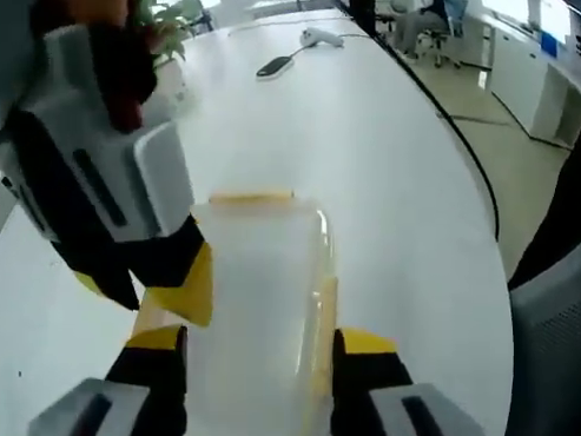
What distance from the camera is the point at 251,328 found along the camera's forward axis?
186 mm

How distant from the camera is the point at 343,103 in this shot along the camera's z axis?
363 mm

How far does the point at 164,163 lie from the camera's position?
0.200ft

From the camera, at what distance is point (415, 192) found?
9.48 inches

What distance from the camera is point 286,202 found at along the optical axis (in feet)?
0.84

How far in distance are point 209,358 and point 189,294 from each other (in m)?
0.12

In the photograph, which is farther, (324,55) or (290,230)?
(324,55)

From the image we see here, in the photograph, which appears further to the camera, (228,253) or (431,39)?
(431,39)

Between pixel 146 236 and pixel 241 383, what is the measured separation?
15.5 centimetres

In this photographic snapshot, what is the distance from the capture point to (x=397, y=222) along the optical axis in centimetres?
22.4

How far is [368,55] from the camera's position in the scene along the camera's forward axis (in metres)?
0.49

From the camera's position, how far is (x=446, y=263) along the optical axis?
191 mm

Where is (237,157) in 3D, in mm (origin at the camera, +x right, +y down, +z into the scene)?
(-70, -81, 319)

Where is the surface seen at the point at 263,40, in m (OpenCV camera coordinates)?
(-0.079, -0.635, 0.726)

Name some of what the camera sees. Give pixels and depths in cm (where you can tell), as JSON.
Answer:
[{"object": "clear plastic food container", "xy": [256, 335]}, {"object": "white table", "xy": [383, 182], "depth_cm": 25.5}]

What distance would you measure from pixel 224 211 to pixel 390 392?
0.24m

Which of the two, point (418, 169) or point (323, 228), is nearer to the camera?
point (323, 228)

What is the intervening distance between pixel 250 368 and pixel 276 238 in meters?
0.12
